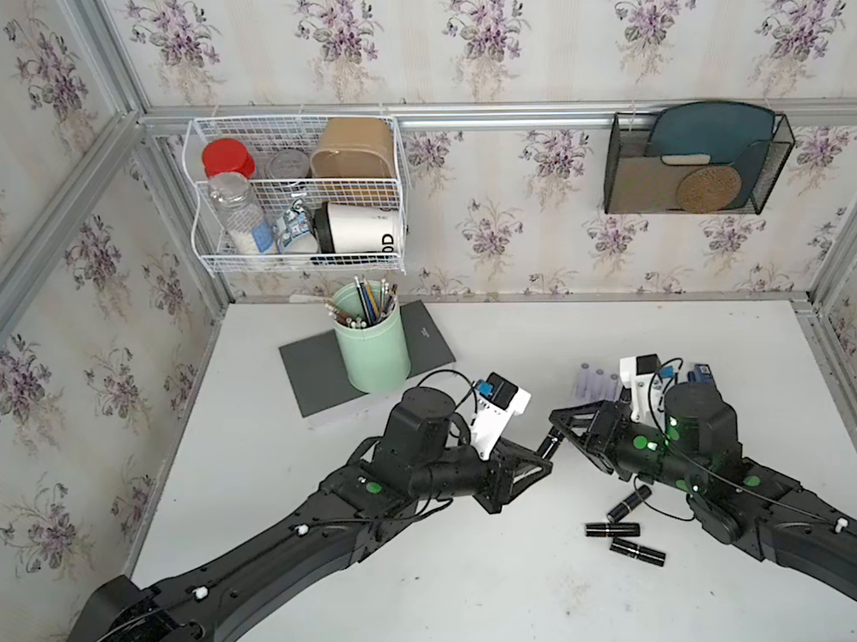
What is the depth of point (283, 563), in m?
0.504
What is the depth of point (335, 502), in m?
0.583
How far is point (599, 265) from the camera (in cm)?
122.3
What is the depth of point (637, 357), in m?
0.766
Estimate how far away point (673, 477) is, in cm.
67.2
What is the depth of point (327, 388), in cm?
104.1
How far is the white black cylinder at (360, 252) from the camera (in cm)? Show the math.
Real size ≈ 11.9 cm
Opposite edges: (320, 254), (400, 251)
Size in pixels = √((400 - 320)² + (254 - 251)²) = 80 px
Focal length ≈ 630 px
Depth = focal length × real size / size in pixels = 630 × 11.9 / 80 = 93.7 cm
